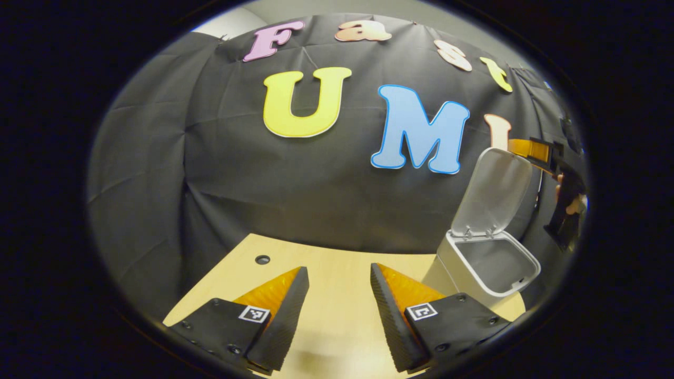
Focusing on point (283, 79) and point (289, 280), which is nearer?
point (289, 280)

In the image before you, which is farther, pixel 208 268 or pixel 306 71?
pixel 208 268

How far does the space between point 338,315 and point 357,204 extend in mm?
455

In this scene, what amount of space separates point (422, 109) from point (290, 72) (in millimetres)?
545

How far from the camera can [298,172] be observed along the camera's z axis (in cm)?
61.9

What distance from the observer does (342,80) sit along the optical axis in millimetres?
501

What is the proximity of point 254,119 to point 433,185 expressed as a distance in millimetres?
777

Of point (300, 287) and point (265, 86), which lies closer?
point (300, 287)

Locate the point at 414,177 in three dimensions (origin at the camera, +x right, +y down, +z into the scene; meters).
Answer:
(0.292, -0.068, 0.588)

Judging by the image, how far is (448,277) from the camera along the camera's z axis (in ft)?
0.76

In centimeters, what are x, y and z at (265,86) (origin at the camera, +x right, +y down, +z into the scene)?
(-29.8, -50.1, 51.6)

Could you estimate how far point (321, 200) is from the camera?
2.122 feet

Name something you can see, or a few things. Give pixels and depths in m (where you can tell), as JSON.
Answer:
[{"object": "cloth wall", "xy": [316, 184], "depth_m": 0.628}, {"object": "bin", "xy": [487, 263]}, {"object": "desk", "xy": [337, 316], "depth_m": 0.375}]

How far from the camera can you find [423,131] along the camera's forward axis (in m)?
0.52

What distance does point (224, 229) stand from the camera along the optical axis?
29.14 inches

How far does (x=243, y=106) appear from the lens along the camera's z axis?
0.55 m

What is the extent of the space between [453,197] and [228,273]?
3.143 ft

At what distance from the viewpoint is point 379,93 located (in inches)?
19.79
